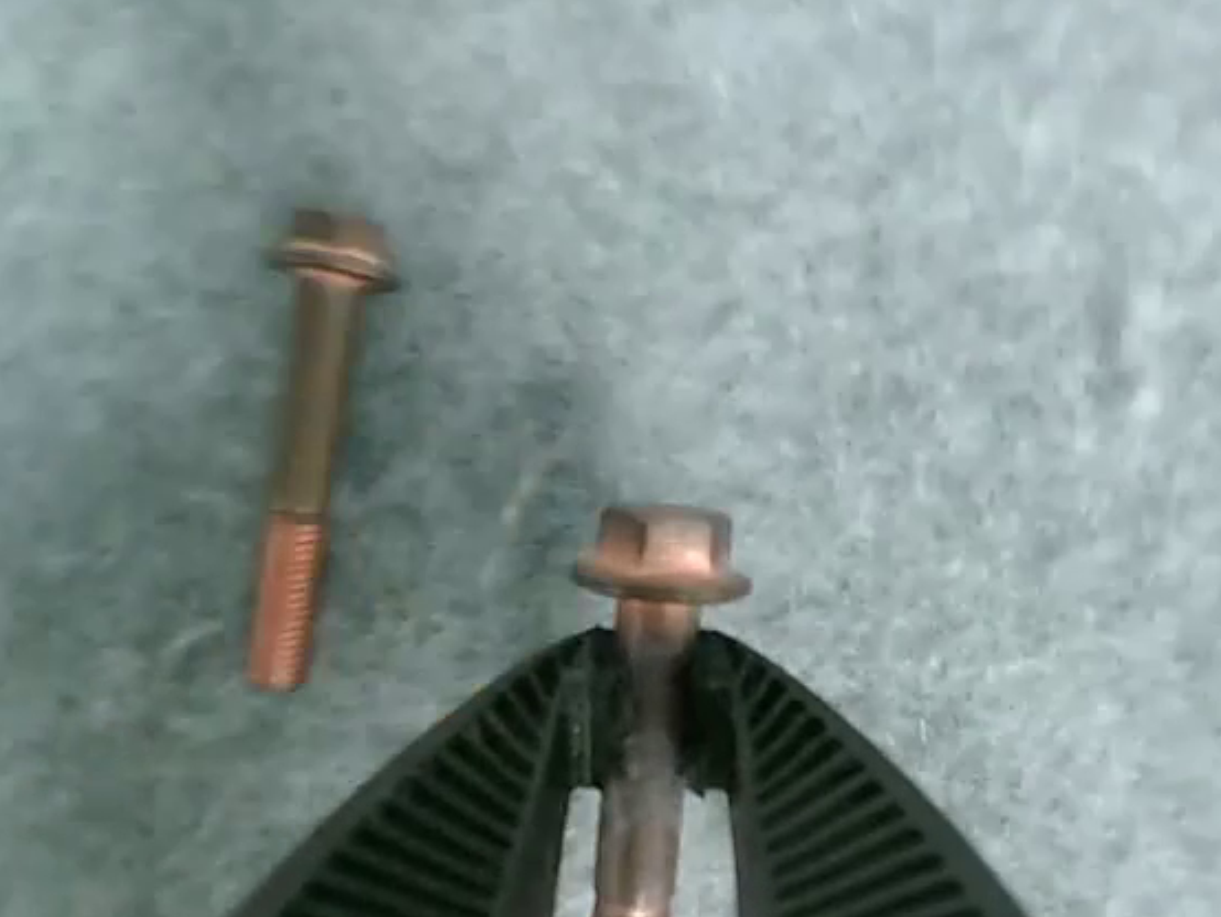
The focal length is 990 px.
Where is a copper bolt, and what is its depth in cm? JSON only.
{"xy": [662, 558], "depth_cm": 11.6}
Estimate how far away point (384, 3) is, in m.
0.167
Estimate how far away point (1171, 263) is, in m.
0.156
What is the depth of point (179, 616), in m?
0.160
